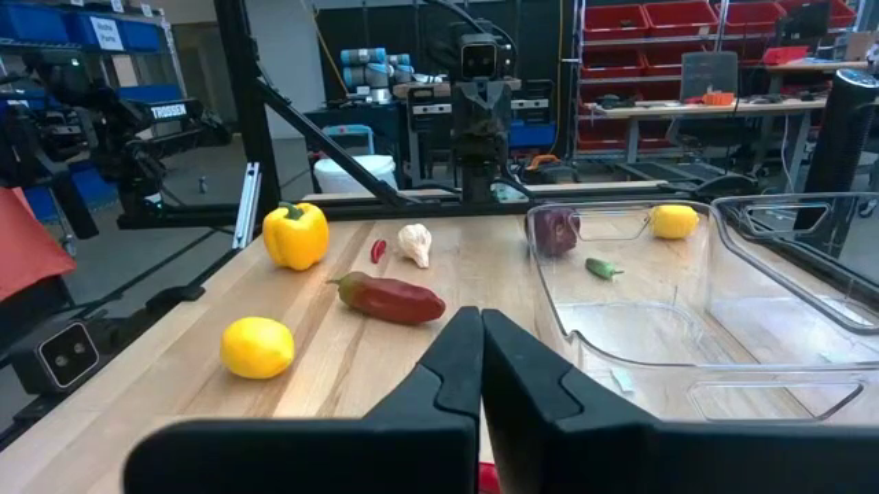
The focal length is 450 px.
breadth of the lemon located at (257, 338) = 2.2 inches
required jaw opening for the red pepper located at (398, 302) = 1.7 inches
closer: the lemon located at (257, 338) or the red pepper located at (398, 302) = the lemon
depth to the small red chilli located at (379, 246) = 24.6 inches
